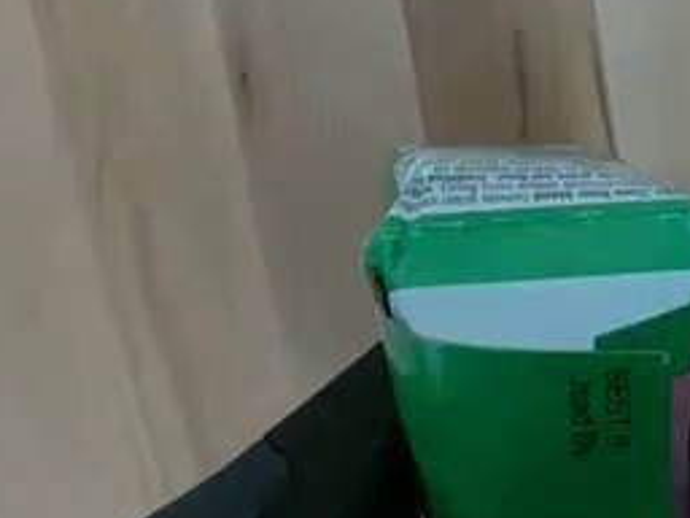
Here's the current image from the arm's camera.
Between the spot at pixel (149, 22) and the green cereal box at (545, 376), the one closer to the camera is the green cereal box at (545, 376).
